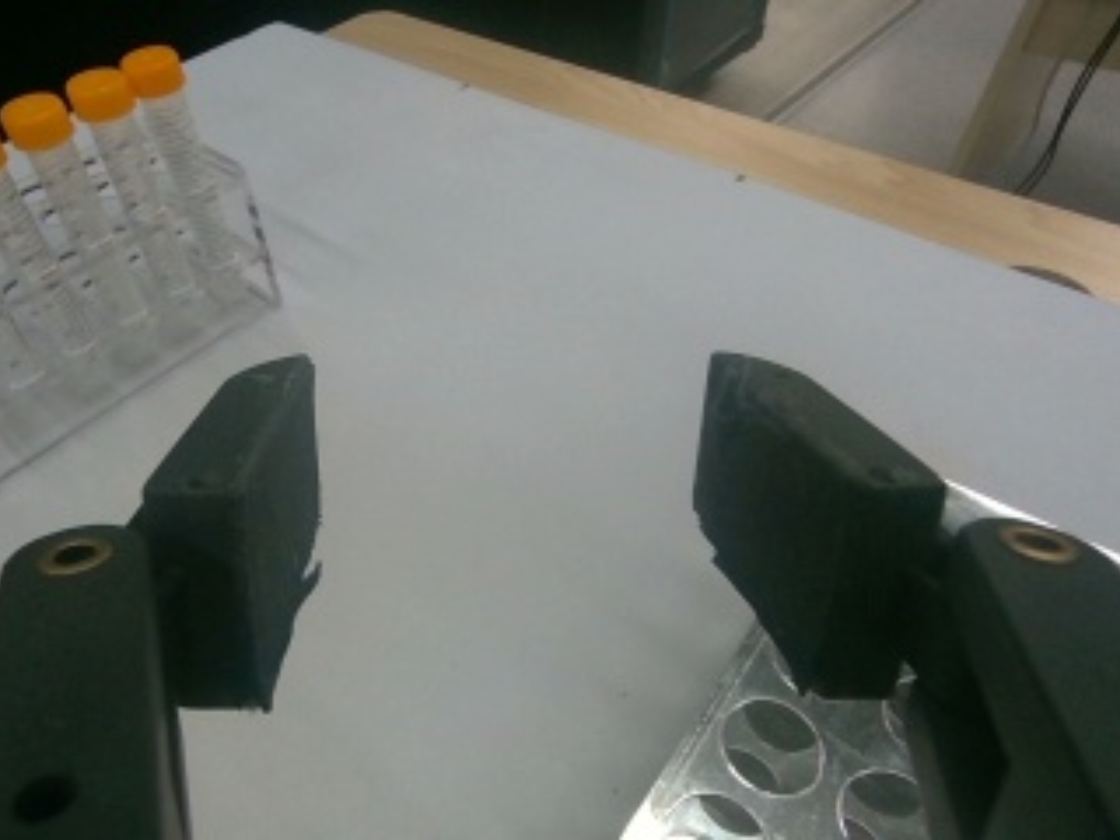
gripper opening for the orange cap @ x=36, y=113: 1.9 centimetres
